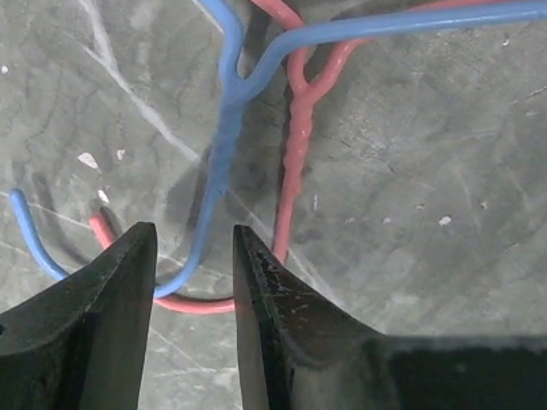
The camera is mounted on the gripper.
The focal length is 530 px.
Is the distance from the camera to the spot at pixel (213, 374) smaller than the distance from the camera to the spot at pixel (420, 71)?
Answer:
no
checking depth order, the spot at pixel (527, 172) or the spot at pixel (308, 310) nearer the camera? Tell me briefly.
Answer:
Looks like the spot at pixel (308, 310).
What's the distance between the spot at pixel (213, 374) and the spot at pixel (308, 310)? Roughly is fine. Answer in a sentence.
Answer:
The distance is about 13 cm.
